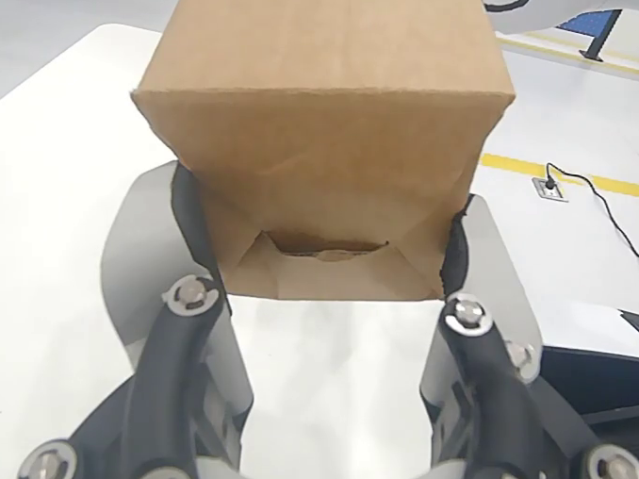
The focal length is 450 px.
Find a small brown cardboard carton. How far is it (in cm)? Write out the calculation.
Location: (333, 90)
Edge pixels: (149, 122), (496, 122)
Size in pixels = 496 - 149 = 347 px
Physical size ≈ 7.1 cm
Distance = focal length × physical size / size in pixels = 450 × 7.1 / 347 = 9.2 cm
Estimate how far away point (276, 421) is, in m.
0.32
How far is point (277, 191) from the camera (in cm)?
11.1
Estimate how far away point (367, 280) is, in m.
0.14
